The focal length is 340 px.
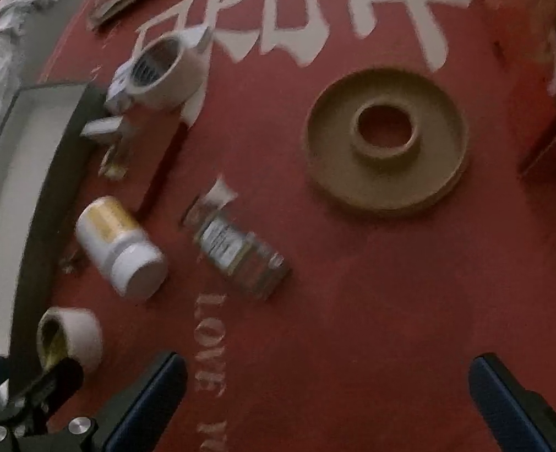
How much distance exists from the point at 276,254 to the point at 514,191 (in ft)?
0.412

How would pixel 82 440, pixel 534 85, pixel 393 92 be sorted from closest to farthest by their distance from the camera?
pixel 82 440
pixel 534 85
pixel 393 92

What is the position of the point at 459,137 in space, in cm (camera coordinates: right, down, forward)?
(8.7, -4.5, 14.5)

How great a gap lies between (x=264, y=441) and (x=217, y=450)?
3.2 centimetres

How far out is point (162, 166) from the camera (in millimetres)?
204

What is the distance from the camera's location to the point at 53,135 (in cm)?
27.8

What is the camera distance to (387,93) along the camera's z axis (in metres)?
0.164

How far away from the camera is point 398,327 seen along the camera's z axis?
14.4 cm

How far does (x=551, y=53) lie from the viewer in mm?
81

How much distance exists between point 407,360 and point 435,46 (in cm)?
17.9

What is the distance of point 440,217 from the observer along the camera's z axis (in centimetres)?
14.8

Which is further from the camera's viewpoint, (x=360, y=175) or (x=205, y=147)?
(x=205, y=147)

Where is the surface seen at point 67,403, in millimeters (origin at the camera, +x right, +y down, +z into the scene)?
(-178, 135, 209)

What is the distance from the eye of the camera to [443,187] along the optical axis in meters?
0.139

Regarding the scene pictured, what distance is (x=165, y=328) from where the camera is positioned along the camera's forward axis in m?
0.186

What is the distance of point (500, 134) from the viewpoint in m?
0.145

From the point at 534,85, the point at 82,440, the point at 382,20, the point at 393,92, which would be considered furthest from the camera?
the point at 382,20

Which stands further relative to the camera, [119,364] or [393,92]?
[119,364]

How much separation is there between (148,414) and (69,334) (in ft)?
0.450

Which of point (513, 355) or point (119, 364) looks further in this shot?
point (119, 364)

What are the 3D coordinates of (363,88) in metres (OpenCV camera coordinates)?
(0.043, -0.074, 0.167)

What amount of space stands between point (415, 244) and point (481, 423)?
0.311ft

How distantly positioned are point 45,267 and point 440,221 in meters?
0.284
